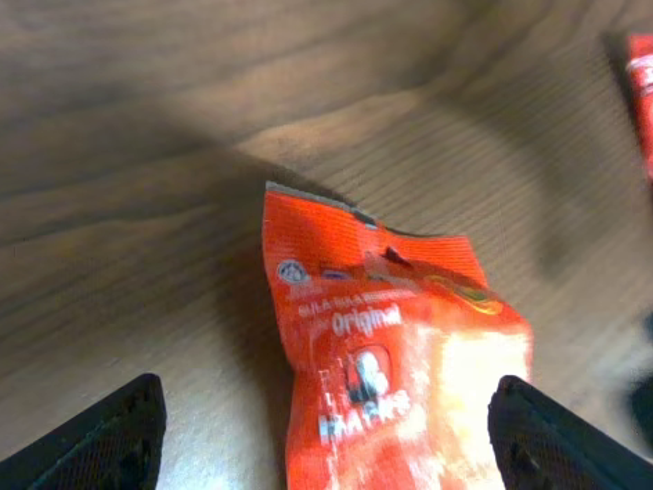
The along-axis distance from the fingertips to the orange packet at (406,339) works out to 4.3 centimetres.
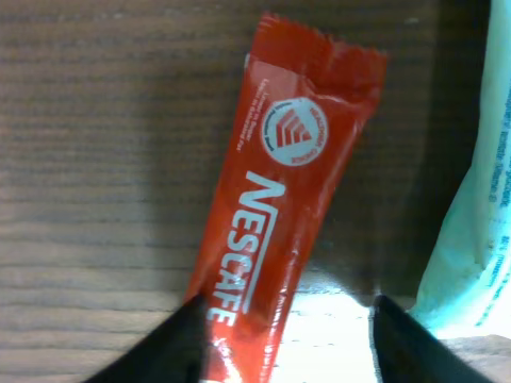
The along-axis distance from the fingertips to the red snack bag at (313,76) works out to 1.5 centimetres.
